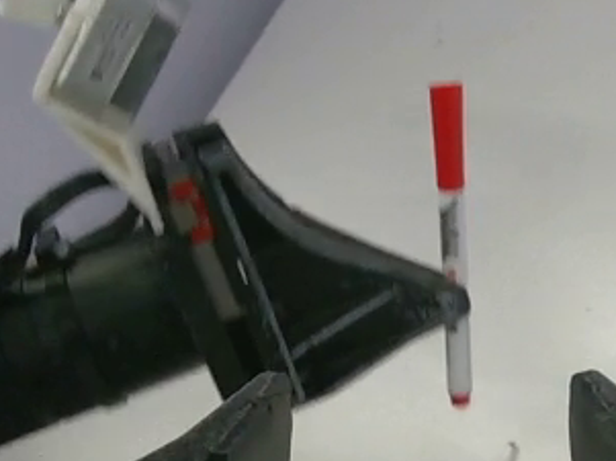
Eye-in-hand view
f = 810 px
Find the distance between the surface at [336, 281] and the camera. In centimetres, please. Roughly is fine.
29 cm
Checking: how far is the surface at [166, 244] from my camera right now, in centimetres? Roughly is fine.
26 cm
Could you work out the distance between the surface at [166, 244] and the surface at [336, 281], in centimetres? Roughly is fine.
7 cm
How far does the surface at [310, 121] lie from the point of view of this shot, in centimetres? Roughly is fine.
69 cm
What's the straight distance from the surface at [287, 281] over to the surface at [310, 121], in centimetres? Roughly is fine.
42 cm
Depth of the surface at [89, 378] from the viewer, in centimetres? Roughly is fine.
28 cm
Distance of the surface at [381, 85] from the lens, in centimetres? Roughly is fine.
66 cm
